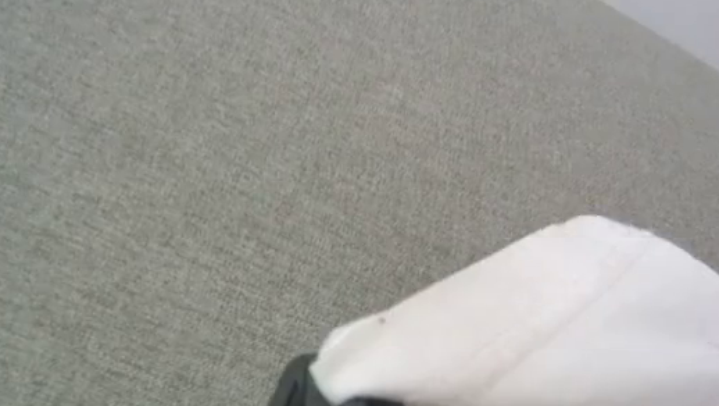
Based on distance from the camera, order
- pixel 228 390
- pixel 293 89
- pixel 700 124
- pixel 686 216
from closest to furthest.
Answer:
pixel 228 390, pixel 293 89, pixel 686 216, pixel 700 124

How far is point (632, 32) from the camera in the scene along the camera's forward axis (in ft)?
1.28

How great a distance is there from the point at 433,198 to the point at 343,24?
0.274ft

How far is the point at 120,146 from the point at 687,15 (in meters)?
0.49

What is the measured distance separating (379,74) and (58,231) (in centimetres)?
13.0

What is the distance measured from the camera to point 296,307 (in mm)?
189

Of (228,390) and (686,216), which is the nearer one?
(228,390)

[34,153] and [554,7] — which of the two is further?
[554,7]

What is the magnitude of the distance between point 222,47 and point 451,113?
86 millimetres

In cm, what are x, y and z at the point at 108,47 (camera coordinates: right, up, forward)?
(-7.8, 4.8, 21.9)

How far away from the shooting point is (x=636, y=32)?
0.40m

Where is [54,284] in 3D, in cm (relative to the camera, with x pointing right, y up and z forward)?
(-7.6, -2.0, 17.0)

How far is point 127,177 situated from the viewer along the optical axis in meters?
0.19

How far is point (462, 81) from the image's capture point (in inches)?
10.96

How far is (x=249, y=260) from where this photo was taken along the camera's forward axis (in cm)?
19.2

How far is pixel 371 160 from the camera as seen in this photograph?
0.757 feet

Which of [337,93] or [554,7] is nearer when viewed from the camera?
[337,93]

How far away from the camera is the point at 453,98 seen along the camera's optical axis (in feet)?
0.88

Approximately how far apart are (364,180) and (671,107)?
0.20 metres

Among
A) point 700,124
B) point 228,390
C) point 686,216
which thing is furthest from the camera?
point 700,124

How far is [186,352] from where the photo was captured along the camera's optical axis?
0.563ft

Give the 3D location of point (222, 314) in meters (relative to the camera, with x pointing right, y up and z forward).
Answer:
(-0.036, -0.030, 0.180)

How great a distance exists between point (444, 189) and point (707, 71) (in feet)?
0.83
